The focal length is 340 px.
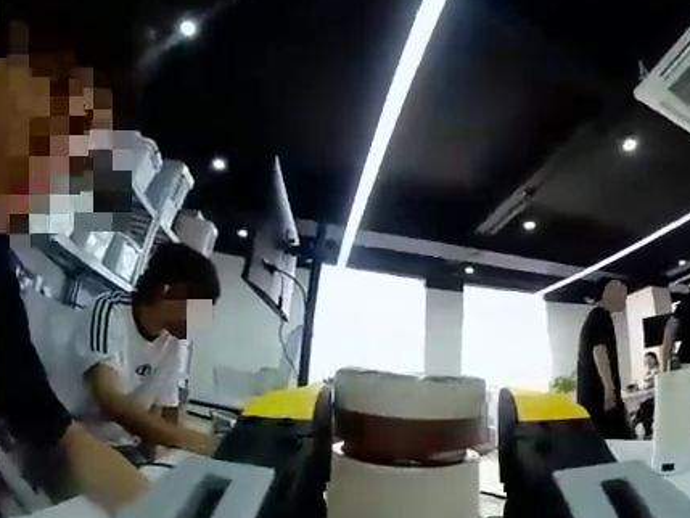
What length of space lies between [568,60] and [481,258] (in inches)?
118.15

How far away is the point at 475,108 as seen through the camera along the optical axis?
2.272 m

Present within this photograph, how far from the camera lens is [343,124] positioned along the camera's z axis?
104.45 inches

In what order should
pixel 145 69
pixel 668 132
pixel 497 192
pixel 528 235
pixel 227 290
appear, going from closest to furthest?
pixel 668 132, pixel 145 69, pixel 497 192, pixel 528 235, pixel 227 290

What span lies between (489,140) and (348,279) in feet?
9.524

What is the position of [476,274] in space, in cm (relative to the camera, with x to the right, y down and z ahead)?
(201.1, 25.0, 493.1)

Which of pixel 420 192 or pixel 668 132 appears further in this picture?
pixel 420 192

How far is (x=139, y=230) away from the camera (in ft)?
7.520

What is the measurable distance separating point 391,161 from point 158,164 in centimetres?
203.1

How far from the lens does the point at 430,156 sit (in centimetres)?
287.4

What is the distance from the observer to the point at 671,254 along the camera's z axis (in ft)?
10.605

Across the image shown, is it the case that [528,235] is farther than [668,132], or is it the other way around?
[528,235]

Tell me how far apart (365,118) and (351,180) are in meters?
0.844

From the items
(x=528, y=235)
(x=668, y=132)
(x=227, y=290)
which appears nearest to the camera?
(x=668, y=132)

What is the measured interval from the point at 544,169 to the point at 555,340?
3.309 metres

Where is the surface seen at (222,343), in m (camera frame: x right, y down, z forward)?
(-1.630, 1.100, 4.164)

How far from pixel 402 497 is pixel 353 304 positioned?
4.667m

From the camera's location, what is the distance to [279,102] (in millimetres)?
2546

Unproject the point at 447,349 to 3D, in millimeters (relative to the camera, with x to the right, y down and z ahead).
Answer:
(1430, 1319, 4574)

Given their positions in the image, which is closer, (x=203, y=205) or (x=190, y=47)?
(x=190, y=47)

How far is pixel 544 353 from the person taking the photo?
453.7 cm

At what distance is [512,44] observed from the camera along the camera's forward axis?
1677mm

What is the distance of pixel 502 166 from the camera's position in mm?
2767
